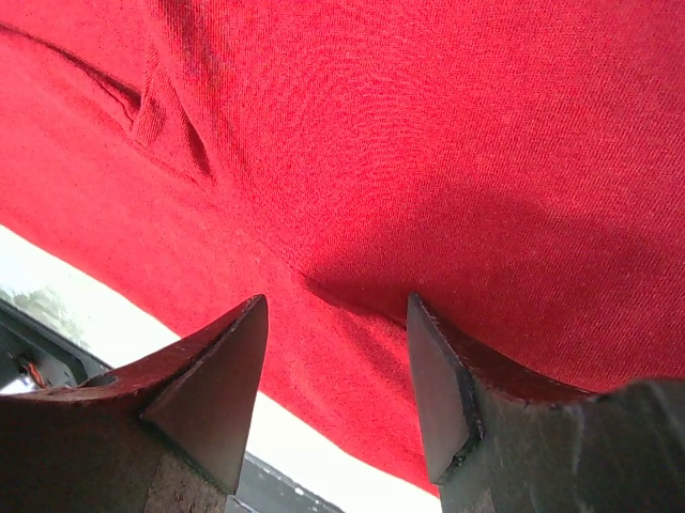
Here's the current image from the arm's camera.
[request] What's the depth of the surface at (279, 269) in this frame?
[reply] 6.5 inches
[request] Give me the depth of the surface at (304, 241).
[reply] 6.0 inches
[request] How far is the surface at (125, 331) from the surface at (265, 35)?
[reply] 9.0 inches
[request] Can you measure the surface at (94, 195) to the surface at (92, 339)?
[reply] 6.0 inches
